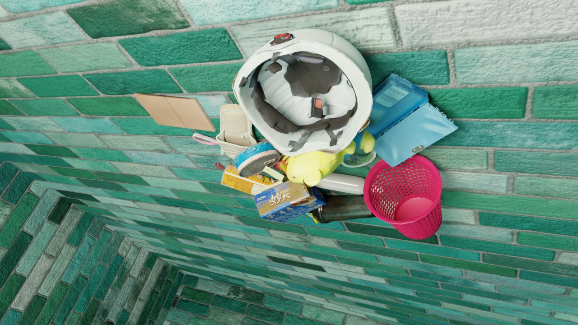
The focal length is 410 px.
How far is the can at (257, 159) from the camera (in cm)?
116.5
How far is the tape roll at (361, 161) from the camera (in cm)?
104.6
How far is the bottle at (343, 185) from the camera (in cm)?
119.3
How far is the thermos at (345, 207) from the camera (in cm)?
130.6
